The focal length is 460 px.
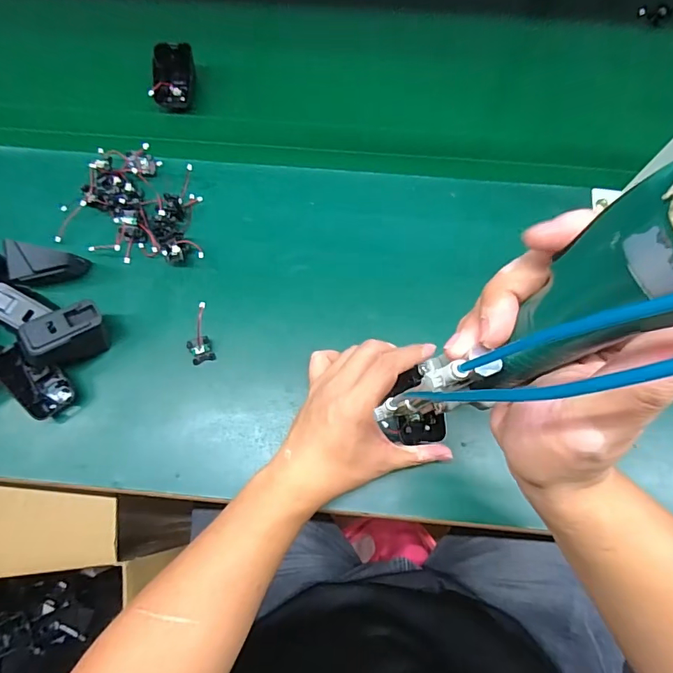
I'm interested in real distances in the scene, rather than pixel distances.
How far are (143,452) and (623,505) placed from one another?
0.368 m

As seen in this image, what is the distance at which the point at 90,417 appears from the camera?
42.5 cm

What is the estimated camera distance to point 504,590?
0.505m

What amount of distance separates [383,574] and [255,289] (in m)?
0.354

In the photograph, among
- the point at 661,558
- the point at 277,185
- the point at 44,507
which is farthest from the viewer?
the point at 44,507

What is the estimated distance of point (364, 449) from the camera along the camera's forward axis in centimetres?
36.0

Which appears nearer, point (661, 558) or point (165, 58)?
point (661, 558)

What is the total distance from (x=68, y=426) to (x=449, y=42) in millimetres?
765

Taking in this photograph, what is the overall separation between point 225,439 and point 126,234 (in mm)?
227

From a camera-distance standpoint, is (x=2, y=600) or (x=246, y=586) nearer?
(x=246, y=586)

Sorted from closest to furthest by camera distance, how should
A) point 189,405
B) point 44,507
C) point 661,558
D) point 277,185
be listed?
point 661,558 → point 189,405 → point 277,185 → point 44,507

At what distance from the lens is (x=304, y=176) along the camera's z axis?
49.4 cm

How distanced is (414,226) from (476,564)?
40.1 cm

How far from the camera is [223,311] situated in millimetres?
447

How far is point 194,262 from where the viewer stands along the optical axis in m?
0.453

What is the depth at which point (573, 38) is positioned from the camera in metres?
0.624

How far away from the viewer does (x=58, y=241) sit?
46.2cm

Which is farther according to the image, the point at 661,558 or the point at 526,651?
the point at 526,651

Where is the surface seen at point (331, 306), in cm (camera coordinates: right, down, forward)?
(-0.5, -2.9, 45.1)

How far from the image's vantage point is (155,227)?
458 mm

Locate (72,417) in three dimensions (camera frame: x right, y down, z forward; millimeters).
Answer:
(-246, 75, 426)

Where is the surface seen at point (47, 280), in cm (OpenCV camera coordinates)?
(-29.0, -5.6, 45.7)

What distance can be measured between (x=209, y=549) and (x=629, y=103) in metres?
0.729
